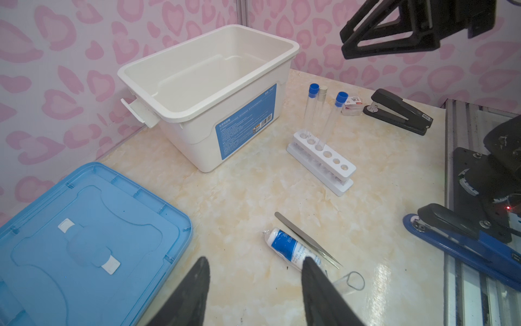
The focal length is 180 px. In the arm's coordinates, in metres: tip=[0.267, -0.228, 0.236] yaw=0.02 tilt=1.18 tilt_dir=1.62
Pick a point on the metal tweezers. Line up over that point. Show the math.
Metal tweezers: at (307, 241)
Going straight down, the gripper lands at: (259, 308)
Gap right in the image ≈ 0.086 m
Gap up in the image ≈ 0.085 m
Image right, in the arm's axes = (cos(yaw), sin(yaw)) = (cos(0.02), sin(0.02)) = (1.000, 0.020)
Image up, in the arm's axes = (-sin(yaw), cos(yaw)) = (-0.020, 1.000)
Move = gap right · image right + gap up · image up = 0.086 · (1.000, 0.020) + 0.085 · (-0.020, 1.000) = (0.084, 0.087) m
Goal = tip + move = (0.267, -0.228) + (0.084, 0.087) = (0.351, -0.141) m
Distance to move = √(0.084² + 0.087²) = 0.121 m
Lined up already (within 0.02 m)? 0.121 ≥ 0.02, so no
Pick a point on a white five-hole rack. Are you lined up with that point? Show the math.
White five-hole rack: at (320, 163)
Going straight down, the gripper lands at: (259, 308)
Gap right in the image ≈ 0.134 m
Gap up in the image ≈ 0.220 m
Image right, in the arm's axes = (cos(yaw), sin(yaw)) = (cos(0.02), sin(0.02)) = (1.000, 0.020)
Image up, in the arm's axes = (-sin(yaw), cos(yaw)) = (-0.020, 1.000)
Move = gap right · image right + gap up · image up = 0.134 · (1.000, 0.020) + 0.220 · (-0.020, 1.000) = (0.130, 0.223) m
Goal = tip + move = (0.267, -0.228) + (0.130, 0.223) = (0.397, -0.005) m
Distance to move = √(0.130² + 0.223²) = 0.258 m
Lined up (within 0.02 m)? 0.258 ≥ 0.02, so no
